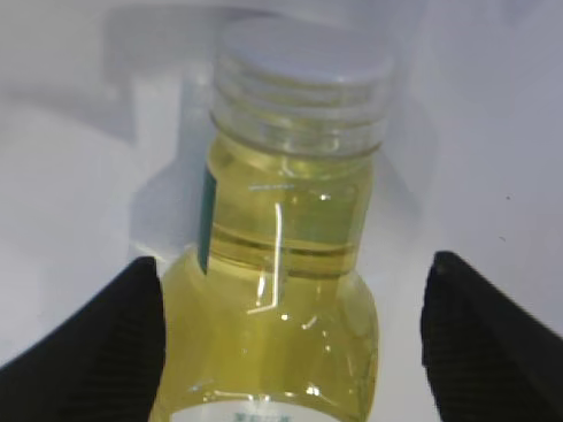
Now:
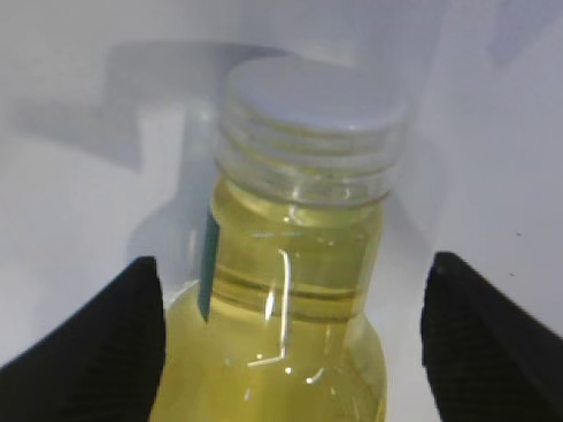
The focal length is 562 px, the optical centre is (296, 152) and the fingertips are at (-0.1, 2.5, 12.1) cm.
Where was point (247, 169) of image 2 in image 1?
[241, 123]
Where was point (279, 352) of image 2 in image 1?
[275, 300]
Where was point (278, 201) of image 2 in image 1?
[272, 154]
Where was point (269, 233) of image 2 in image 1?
[263, 186]
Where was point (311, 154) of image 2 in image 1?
[302, 106]
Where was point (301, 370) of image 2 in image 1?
[296, 317]
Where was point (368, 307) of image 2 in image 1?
[360, 266]
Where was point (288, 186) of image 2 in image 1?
[281, 138]
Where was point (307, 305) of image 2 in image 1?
[301, 259]
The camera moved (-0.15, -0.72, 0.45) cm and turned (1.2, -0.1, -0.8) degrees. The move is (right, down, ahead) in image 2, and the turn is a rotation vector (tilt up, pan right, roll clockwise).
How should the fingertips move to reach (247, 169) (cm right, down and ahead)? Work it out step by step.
Match in image 1: (241, 123)
Lens distortion: small
Without the rotation = (241, 123) rotated by (-1.2, 0.1, 0.8) degrees = (242, 134)
Disparity in y = 134 - 169 = -35 px
Pixels from centre = 134 - 152 = -18 px
Depth = (focal length * move down - pixels from centre * move ahead) / disparity = (562 * (-0.72) - (-18) * 0.45) / (-35) = (-404.64 - (-8.1)) / (-35) = -396.54 / (-35) = 11.3 cm
Right of the camera = (x - centre x) * depth / focal length = (247 - 296) * 11.3 / 562 = -1.0 cm
Down from the camera = (y - centre y) * depth / focal length = (169 - 152) * 11.3 / 562 = 0.3 cm
From the fingertips = (right, down, depth) - fingertips = (-1.0, 0.3, 11.3) - (-0.1, 2.5, 12.1) = (-0.9, -2.2, -0.8) cm
Would the fingertips close on that exact spot? no
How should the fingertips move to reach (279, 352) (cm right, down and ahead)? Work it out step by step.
Match in image 1: (275, 300)
Lens distortion: small
Without the rotation = (275, 300) rotated by (-1.2, 0.1, 0.8) degrees = (274, 312)
Disparity in y = 312 - 352 = -40 px
Pixels from centre = 312 - 152 = 160 px
Depth = (focal length * move down - pixels from centre * move ahead) / disparity = (562 * (-0.72) - 160 * 0.45) / (-40) = (-404.64 - 72) / (-40) = -476.64 / (-40) = 11.9 cm
Right of the camera = (x - centre x) * depth / focal length = (279 - 296) * 11.9 / 562 = -0.4 cm
Down from the camera = (y - centre y) * depth / focal length = (352 - 152) * 11.9 / 562 = 4.2 cm
From the fingertips = (right, down, depth) - fingertips = (-0.4, 4.2, 11.9) - (-0.1, 2.5, 12.1) = (-0.3, 1.7, -0.2) cm
Would the fingertips close on that exact spot? maybe
